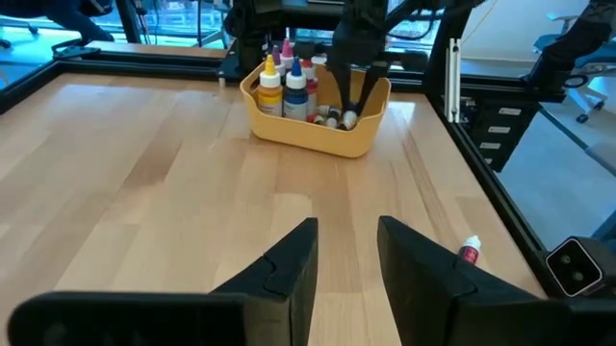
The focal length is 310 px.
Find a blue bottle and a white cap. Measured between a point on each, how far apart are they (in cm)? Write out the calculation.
Blue bottle: at (295, 94), depth ~ 43.3 cm
White cap: at (268, 80), depth ~ 42.0 cm
Offset across the image ~ 4.0 cm
Depth offset = 43.3 - 42.0 = 1.3 cm
Straight-line distance = sqrt(offset across the image**2 + depth offset**2) = sqrt(4.0**2 + 1.3**2) = 4.2 cm
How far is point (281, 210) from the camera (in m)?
0.373
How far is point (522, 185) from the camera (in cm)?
175.0
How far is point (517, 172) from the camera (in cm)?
183.7
